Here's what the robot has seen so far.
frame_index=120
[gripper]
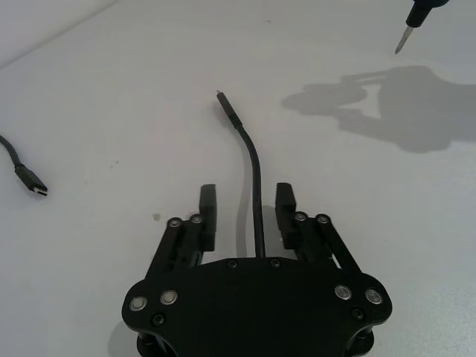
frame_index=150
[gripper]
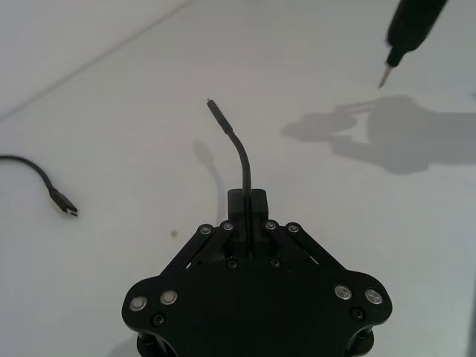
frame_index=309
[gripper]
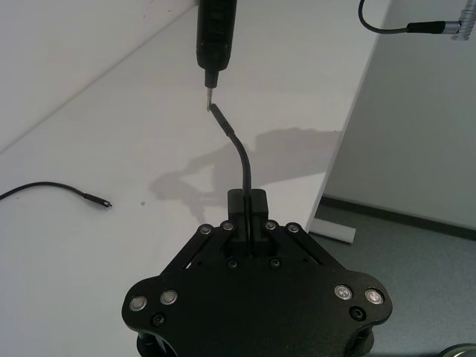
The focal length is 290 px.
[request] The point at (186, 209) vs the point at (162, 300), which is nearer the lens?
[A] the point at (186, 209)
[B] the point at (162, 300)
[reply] [B] the point at (162, 300)
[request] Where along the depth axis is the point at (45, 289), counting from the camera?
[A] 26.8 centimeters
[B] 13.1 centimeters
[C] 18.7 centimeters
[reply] [A] 26.8 centimeters
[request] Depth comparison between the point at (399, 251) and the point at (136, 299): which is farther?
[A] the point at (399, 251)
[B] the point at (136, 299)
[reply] [A] the point at (399, 251)
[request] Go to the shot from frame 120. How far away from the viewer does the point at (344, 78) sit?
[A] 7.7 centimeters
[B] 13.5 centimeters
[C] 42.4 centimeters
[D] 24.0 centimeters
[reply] [D] 24.0 centimeters
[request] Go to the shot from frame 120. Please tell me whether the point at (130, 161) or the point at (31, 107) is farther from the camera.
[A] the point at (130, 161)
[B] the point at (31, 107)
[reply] [B] the point at (31, 107)
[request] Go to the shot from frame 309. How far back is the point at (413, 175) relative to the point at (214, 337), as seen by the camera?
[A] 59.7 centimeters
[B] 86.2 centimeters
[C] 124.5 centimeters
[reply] [B] 86.2 centimeters
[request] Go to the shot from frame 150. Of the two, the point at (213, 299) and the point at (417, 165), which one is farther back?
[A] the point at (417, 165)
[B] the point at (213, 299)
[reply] [A] the point at (417, 165)
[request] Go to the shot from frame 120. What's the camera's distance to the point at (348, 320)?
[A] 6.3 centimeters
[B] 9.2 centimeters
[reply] [B] 9.2 centimeters
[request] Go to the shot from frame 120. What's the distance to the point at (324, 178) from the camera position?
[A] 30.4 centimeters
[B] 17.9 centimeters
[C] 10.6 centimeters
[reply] [B] 17.9 centimeters
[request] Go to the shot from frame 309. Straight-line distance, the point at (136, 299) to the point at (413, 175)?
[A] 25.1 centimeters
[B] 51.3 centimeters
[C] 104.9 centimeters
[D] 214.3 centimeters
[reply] [C] 104.9 centimeters
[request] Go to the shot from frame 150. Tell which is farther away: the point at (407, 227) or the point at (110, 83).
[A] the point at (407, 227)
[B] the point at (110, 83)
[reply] [B] the point at (110, 83)
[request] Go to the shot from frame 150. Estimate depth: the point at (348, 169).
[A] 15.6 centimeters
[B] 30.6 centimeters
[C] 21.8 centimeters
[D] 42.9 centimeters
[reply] [C] 21.8 centimeters
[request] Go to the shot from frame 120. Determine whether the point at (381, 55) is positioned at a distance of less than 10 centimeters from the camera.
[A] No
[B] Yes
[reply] [A] No
